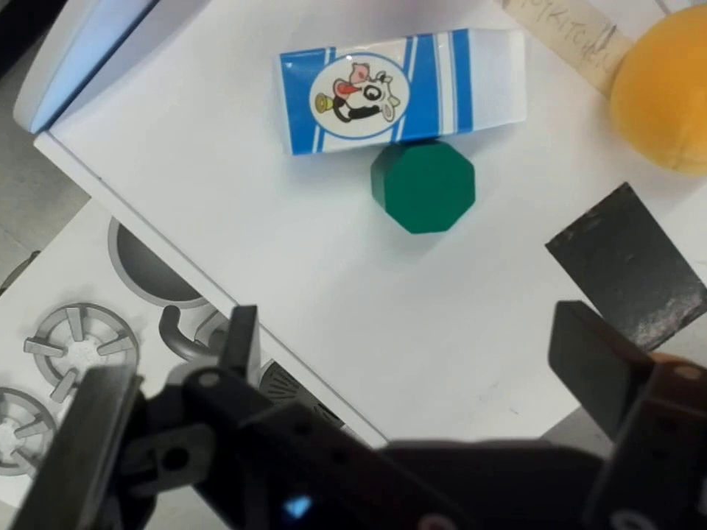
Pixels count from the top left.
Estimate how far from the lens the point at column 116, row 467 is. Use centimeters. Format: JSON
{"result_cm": 8.8}
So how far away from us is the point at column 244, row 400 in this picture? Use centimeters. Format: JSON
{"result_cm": 10.6}
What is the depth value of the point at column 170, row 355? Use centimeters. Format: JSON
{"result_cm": 65.6}
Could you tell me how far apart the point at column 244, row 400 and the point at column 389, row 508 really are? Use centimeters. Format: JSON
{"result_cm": 4.3}
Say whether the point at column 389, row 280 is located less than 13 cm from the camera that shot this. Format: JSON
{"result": false}
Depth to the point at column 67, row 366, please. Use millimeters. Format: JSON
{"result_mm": 659}
